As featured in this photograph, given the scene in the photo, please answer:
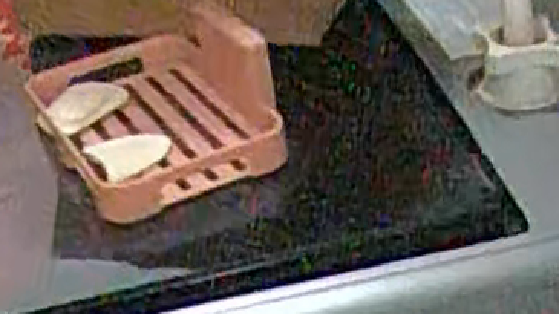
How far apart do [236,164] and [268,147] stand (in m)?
0.015

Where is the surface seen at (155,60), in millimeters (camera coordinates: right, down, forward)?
(-62, -48, 546)

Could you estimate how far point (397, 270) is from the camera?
1.357 feet

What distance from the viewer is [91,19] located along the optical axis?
1.990 ft

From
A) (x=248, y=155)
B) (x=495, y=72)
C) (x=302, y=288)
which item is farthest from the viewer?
(x=495, y=72)

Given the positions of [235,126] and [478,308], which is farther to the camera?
[235,126]

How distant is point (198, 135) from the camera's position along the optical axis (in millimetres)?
482

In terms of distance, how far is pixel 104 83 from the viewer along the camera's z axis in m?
0.540

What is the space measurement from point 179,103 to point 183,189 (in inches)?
3.72

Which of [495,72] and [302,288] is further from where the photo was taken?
[495,72]

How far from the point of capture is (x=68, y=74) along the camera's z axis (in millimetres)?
538

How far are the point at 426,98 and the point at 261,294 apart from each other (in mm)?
184

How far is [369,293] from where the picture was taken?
0.413 m

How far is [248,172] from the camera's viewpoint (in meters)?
0.457

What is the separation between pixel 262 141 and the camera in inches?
17.70

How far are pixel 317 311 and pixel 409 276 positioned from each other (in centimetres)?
3.7

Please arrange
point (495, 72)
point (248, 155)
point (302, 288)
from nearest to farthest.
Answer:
point (302, 288) < point (248, 155) < point (495, 72)

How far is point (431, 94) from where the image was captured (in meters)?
0.546

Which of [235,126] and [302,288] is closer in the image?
[302,288]

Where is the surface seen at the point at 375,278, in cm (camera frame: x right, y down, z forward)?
(3.6, 4.6, 41.3)

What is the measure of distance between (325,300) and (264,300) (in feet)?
0.077

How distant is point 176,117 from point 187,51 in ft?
0.109

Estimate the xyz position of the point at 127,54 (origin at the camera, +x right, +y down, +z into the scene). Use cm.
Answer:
(-7.7, -5.2, 55.6)
